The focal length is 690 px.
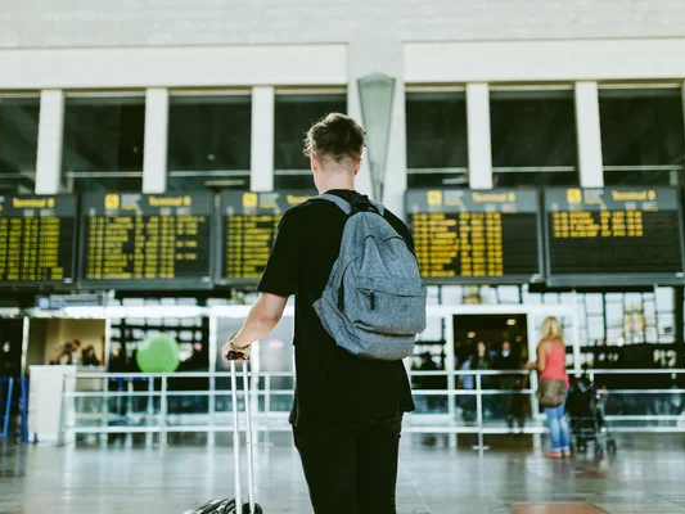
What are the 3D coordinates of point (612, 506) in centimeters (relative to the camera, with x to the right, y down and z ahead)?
(183, 169, 467)

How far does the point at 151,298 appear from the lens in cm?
1154

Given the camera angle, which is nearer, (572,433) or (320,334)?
(320,334)

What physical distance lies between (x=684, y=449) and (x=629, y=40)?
6342mm

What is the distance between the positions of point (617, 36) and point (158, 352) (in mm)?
8789

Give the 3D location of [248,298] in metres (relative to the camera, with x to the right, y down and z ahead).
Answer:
(-1.56, 0.69, 11.39)

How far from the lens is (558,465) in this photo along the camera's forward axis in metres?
6.94

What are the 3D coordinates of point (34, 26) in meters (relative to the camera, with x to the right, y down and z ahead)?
(-5.04, -3.77, 11.17)

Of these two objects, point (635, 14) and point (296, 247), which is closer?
point (296, 247)

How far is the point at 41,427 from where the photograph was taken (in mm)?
9403

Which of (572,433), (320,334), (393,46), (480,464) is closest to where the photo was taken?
(320,334)

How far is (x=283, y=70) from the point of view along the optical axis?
11.0m

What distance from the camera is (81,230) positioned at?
9612 mm

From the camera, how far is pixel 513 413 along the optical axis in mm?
9130

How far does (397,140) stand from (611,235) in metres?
3.45

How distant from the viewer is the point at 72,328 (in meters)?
12.3

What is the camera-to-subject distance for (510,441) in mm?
9537

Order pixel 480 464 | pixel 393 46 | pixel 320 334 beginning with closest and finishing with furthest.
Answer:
pixel 320 334 → pixel 480 464 → pixel 393 46

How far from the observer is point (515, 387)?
31.7ft

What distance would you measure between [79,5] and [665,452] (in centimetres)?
1075

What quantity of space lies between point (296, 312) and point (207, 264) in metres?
7.82

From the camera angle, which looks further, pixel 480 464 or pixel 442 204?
pixel 442 204

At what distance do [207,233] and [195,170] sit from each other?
198cm
